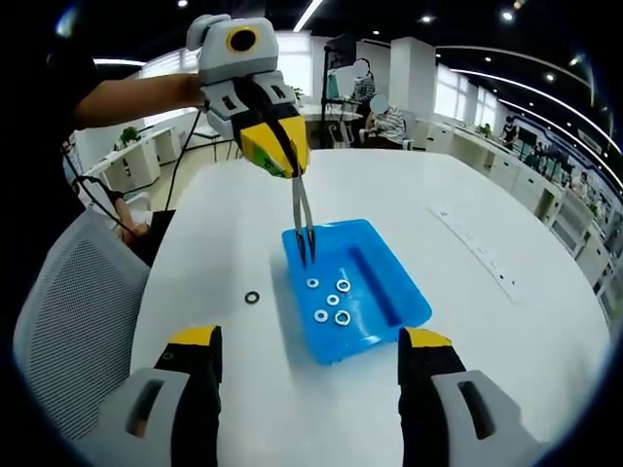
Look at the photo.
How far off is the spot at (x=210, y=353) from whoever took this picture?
6 centimeters
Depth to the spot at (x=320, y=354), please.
15 centimeters
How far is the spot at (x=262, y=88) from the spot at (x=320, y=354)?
24 centimeters
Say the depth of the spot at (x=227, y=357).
18 centimeters
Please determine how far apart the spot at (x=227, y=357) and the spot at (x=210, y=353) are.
15 centimeters
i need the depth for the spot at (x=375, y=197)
45 centimeters
